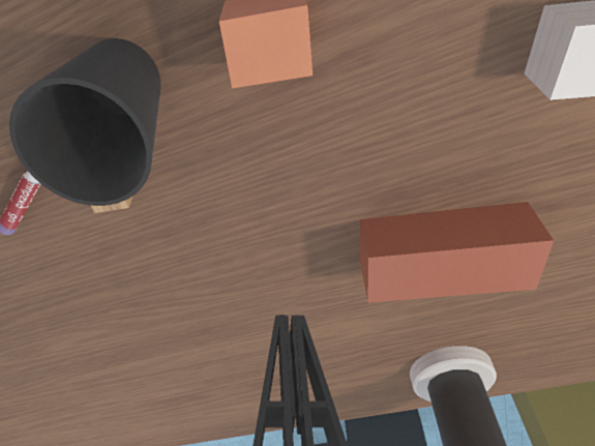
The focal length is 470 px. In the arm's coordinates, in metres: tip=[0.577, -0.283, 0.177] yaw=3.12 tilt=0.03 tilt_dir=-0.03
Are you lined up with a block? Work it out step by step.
Block: at (266, 38)
Where the gripper would land: (280, 54)
Error right in the picture: about -0.008 m
Error up in the picture: about 0.009 m
Picture right, in the arm's axes = (cos(yaw), sin(yaw)) = (cos(3.12), sin(3.12)) = (-1.000, 0.022)
Picture up, in the arm's axes = (-sin(yaw), cos(yaw)) = (-0.022, -1.000)
Move = error right * picture right + error up * picture up = -0.008 * (-1.000, 0.022) + 0.009 * (-0.022, -1.000) = (0.008, -0.009) m
Target = tip + move = (0.577, -0.283) + (0.008, -0.009) = (0.585, -0.292) m
Length of the move = sqrt(0.008^2 + (-0.009)^2) = 0.012 m
Lined up (within 0.02 m)? 0.012 < 0.02, so yes
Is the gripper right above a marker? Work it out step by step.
Marker: at (18, 204)
Where the gripper would land: (280, 54)
Error right in the picture: about -0.213 m
Error up in the picture: about -0.131 m
Picture right, in the arm's axes = (cos(yaw), sin(yaw)) = (cos(3.12), sin(3.12)) = (-1.000, 0.022)
Picture up, in the arm's axes = (-sin(yaw), cos(yaw)) = (-0.022, -1.000)
Move = error right * picture right + error up * picture up = -0.213 * (-1.000, 0.022) + (-0.131) * (-0.022, -1.000) = (0.216, 0.126) m
Target = tip + move = (0.577, -0.283) + (0.216, 0.126) = (0.793, -0.157) m
Length of the move = sqrt(0.216^2 + 0.126^2) = 0.250 m
Lined up (within 0.02 m)? 0.250 >= 0.02, so no
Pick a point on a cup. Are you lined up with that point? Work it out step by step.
Cup: at (90, 125)
Where the gripper would land: (280, 54)
Error right in the picture: about -0.129 m
Error up in the picture: about -0.052 m
Picture right, in the arm's axes = (cos(yaw), sin(yaw)) = (cos(3.12), sin(3.12)) = (-1.000, 0.022)
Picture up, in the arm's axes = (-sin(yaw), cos(yaw)) = (-0.022, -1.000)
Move = error right * picture right + error up * picture up = -0.129 * (-1.000, 0.022) + (-0.052) * (-0.022, -1.000) = (0.130, 0.049) m
Target = tip + move = (0.577, -0.283) + (0.130, 0.049) = (0.707, -0.234) m
Length of the move = sqrt(0.130^2 + 0.049^2) = 0.139 m
Lined up (within 0.02 m)? 0.139 >= 0.02, so no
